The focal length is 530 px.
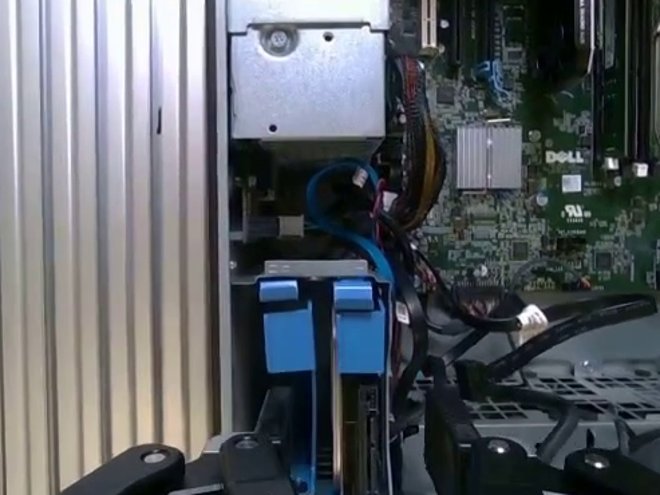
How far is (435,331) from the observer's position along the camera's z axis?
0.367m

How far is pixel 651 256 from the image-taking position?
14.53 inches

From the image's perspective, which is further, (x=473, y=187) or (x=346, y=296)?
(x=473, y=187)

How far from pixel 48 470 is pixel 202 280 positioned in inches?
7.14

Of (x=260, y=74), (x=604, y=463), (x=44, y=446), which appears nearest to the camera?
(x=604, y=463)

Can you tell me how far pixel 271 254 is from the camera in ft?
0.873

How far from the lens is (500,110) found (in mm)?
359

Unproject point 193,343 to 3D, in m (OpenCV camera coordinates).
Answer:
(-0.099, 0.069, 0.382)

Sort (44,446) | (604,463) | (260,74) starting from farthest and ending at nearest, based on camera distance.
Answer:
(44,446)
(260,74)
(604,463)

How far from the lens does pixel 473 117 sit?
0.359 metres

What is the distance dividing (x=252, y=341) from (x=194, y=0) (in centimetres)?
26.8

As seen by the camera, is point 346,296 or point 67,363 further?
point 67,363

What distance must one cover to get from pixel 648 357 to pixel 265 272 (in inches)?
12.17

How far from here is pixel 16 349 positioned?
37.8 cm

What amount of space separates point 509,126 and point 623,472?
0.961 ft

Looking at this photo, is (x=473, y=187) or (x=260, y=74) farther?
(x=473, y=187)

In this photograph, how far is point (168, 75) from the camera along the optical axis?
375mm

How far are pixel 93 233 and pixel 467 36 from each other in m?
0.295

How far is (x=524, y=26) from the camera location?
0.356 m

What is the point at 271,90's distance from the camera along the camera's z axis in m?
0.214

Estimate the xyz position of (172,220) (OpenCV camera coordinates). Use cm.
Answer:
(-11.4, -2.0, 37.8)

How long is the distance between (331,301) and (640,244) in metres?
0.254

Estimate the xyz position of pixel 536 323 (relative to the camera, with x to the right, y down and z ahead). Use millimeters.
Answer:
(91, 33, 236)
